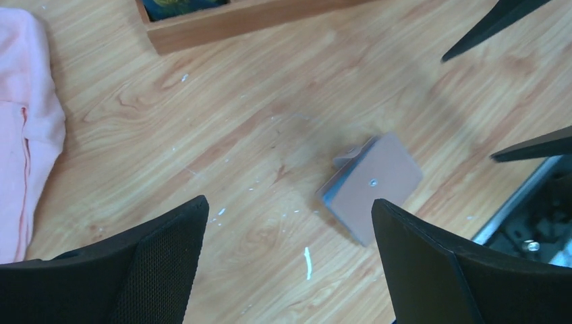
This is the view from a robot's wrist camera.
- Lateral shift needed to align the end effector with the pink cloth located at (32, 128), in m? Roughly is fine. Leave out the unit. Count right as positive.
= -0.24
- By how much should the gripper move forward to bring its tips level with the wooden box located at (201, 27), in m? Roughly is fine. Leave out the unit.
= 0.22
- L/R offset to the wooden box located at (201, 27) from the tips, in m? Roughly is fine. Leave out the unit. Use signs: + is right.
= -0.10
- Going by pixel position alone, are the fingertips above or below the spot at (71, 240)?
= above
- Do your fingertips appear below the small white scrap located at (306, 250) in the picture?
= no
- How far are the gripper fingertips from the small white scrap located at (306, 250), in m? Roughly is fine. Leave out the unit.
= 0.18
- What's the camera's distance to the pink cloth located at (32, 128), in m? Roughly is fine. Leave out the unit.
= 0.26
